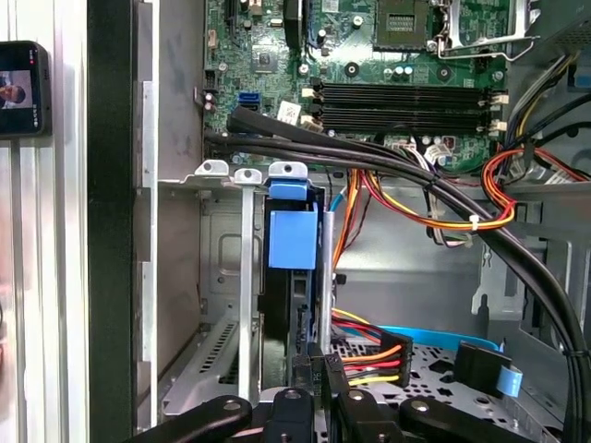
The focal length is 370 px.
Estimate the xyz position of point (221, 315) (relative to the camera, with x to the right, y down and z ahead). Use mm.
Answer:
(-67, 80, 327)

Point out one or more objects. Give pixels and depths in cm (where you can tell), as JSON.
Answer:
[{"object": "thick black cables", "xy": [388, 161]}, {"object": "disk", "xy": [294, 278], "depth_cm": 17.2}]

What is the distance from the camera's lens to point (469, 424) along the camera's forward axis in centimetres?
9.5

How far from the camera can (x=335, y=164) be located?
234mm

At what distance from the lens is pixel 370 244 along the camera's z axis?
0.326 m

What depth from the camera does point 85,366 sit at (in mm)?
339

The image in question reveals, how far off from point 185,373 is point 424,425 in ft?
0.519

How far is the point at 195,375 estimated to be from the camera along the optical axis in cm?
21.4

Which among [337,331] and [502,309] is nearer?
[502,309]

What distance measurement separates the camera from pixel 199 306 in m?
0.315

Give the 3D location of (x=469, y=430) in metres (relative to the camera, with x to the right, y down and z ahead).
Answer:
(0.045, 0.052, 0.092)

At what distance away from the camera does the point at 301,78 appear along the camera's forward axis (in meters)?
0.299

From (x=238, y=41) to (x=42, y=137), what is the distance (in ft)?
0.644

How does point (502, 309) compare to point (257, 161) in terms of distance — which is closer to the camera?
point (502, 309)

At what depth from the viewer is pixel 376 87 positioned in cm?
29.5

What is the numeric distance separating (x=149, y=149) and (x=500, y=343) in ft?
0.977

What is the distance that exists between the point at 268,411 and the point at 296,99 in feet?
0.815

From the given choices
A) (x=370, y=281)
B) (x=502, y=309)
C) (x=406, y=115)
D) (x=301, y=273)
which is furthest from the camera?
(x=370, y=281)
